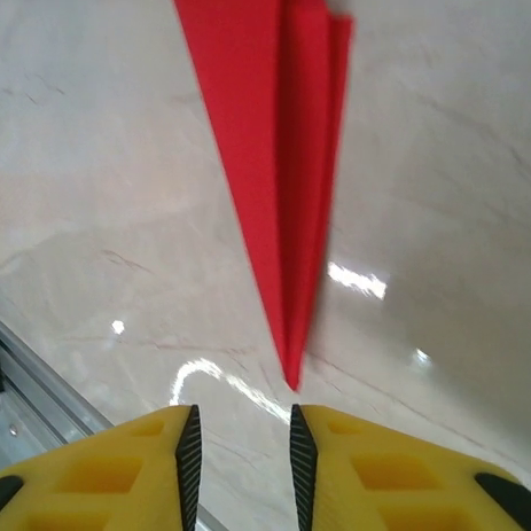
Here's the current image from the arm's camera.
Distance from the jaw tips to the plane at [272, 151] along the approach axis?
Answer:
4.8 cm.
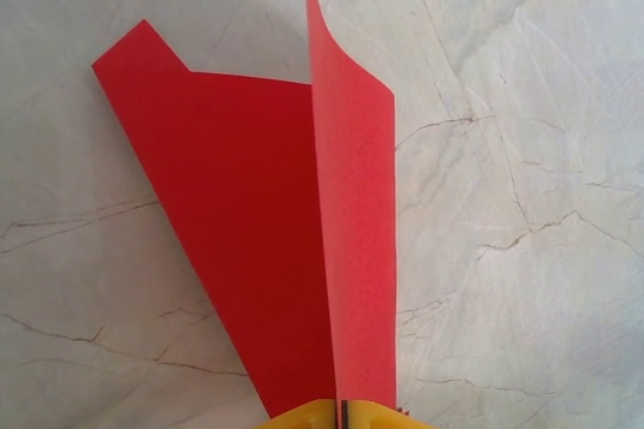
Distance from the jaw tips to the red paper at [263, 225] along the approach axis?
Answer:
3.5 cm.
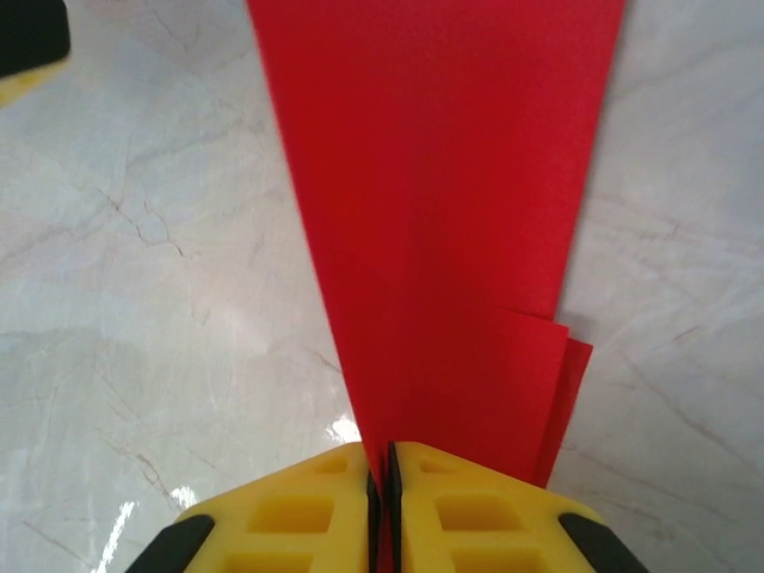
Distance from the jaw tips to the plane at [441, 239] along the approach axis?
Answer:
2.8 cm.
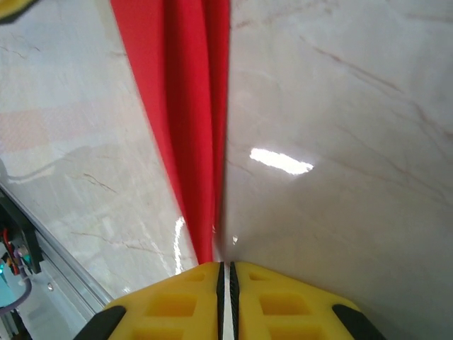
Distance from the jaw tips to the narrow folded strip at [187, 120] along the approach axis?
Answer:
1.2 cm.
